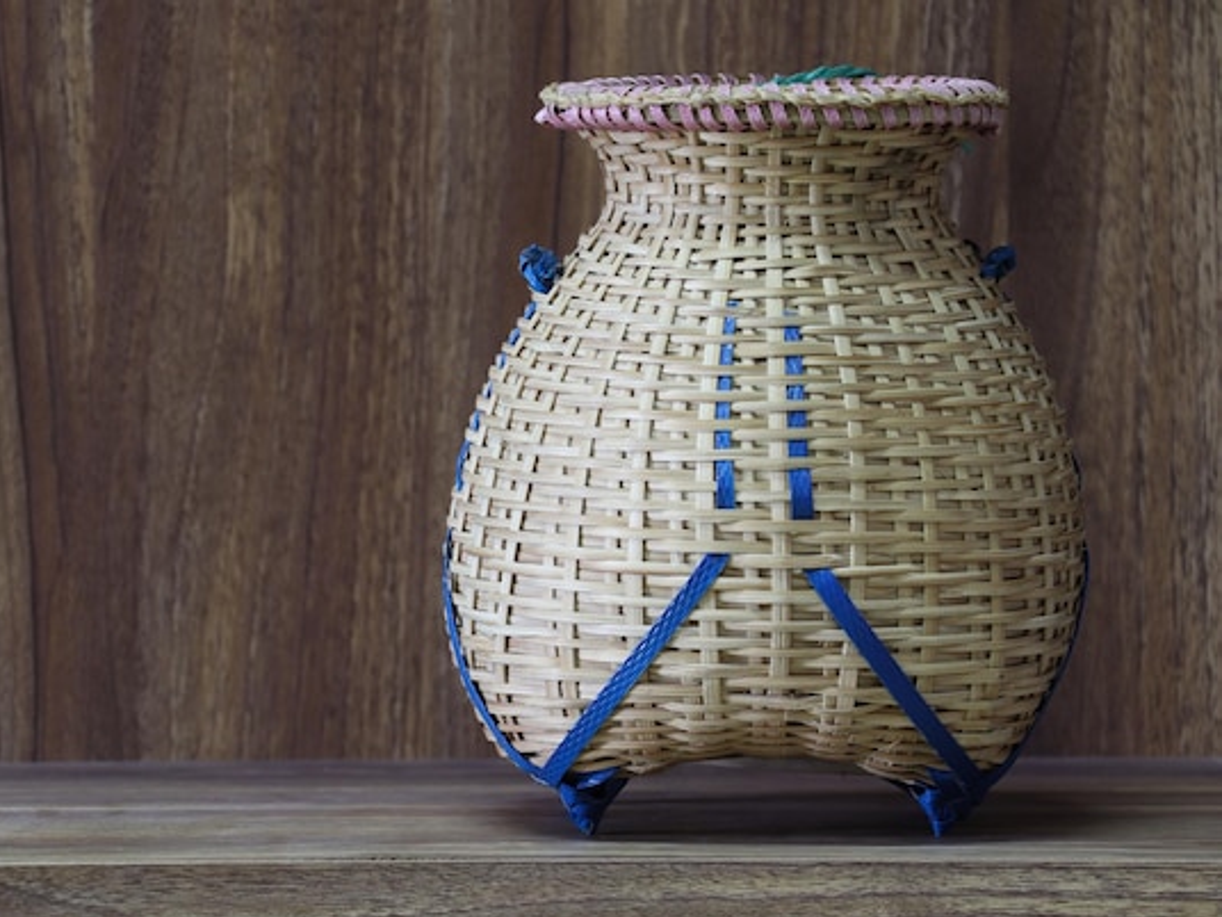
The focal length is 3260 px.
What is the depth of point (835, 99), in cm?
85.5
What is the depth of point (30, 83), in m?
1.013
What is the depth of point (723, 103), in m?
0.860
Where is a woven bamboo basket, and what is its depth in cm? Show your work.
Pixel: (767, 455)
Edges: (746, 756), (794, 78)
Size in the image = sqrt((794 - 746)**2 + (756 - 78)**2) = 680 px
Physical size ~ 18.0 cm
Distance = focal length * physical size / size in the image = 3260 * 18.0 / 680 = 86.3 cm
